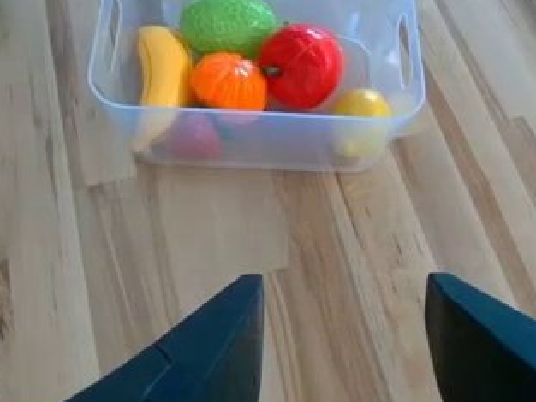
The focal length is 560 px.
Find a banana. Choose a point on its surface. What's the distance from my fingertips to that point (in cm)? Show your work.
Where the fingertips would meet: at (350, 298), depth ≈ 10.9 cm
Banana: at (154, 70), depth ≈ 37.7 cm
Forward = object depth - fingertip depth = 37.7 - 10.9 = 26.8 cm
Right of the fingertips ≈ -10.7 cm
Down from the fingertips ≈ -10.9 cm
Straight-line distance = √(forward² + right² + down²) = √(26.8² + (-10.7)² + (-10.9)²) = 30.8 cm
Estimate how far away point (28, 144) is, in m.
0.381
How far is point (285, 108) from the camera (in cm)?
39.4
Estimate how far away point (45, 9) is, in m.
0.432
